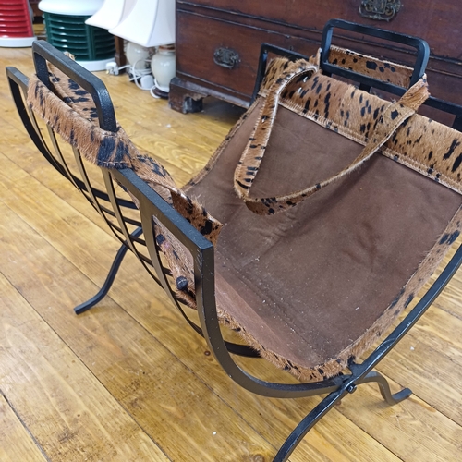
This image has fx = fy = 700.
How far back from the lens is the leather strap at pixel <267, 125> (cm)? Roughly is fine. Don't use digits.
One hundred twenty-six centimetres.
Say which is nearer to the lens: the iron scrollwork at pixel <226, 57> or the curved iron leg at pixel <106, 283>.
The curved iron leg.
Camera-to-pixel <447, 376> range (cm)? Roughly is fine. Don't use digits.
One hundred thirty-one centimetres.
